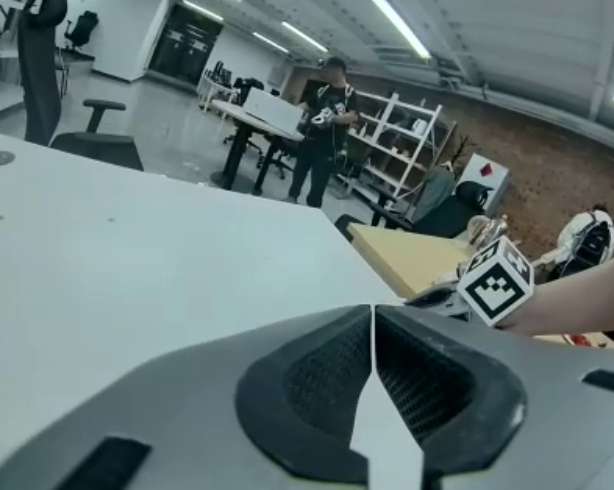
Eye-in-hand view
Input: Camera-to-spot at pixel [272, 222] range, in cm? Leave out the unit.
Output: 50.8
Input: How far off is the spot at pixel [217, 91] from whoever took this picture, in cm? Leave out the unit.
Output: 474.6
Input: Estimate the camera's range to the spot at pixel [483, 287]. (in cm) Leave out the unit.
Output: 22.4
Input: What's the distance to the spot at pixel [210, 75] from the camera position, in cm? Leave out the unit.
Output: 466.0
